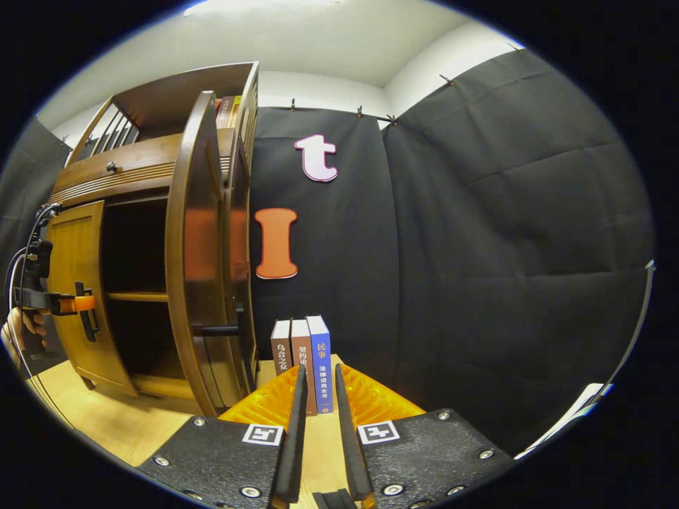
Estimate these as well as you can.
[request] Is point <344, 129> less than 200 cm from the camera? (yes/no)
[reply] Yes
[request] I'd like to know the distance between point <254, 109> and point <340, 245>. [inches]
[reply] 29.2 in
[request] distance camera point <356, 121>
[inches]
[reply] 44.3 in
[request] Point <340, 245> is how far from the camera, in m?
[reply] 1.013 m
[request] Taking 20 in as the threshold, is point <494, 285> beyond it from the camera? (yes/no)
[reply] Yes
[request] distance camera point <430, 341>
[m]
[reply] 0.852 m
